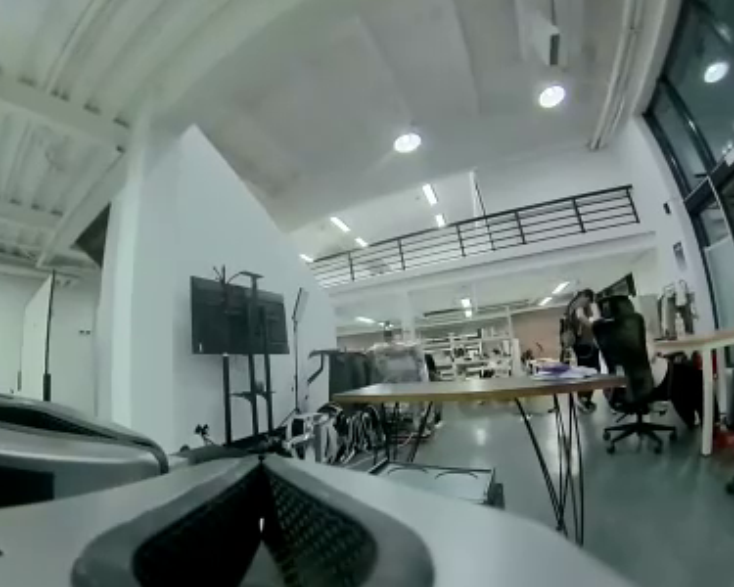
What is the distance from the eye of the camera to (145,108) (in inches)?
51.36

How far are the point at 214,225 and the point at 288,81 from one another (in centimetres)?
332.7

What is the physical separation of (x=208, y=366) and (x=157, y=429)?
129.0 centimetres

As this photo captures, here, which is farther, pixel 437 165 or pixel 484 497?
pixel 437 165

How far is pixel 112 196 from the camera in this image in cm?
169.4

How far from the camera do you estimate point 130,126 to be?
138.3 cm

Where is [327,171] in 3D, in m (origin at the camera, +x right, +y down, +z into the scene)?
(-0.796, -2.849, 6.652)

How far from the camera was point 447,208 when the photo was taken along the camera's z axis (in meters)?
7.505

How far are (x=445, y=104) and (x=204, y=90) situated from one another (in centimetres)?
548.7

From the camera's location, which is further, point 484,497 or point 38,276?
point 38,276

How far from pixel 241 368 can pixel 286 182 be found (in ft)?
17.996

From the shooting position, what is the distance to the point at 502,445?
2.725 meters

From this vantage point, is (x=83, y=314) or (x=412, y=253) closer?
(x=83, y=314)

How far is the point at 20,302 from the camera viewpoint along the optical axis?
208.3 centimetres

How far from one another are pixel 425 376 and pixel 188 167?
3.309 metres

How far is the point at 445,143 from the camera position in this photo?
6.432 meters

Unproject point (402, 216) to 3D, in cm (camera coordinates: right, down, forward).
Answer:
(94.5, -197.4, 778.7)

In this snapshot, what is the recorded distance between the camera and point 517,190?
6.344m

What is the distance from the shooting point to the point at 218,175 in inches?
113.23

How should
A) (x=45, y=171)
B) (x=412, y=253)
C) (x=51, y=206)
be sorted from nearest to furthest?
(x=45, y=171) → (x=51, y=206) → (x=412, y=253)

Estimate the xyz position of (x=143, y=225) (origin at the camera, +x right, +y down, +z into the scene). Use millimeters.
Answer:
(-1047, -355, 1133)

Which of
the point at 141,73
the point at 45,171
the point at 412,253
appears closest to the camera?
the point at 141,73

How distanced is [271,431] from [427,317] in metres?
5.204
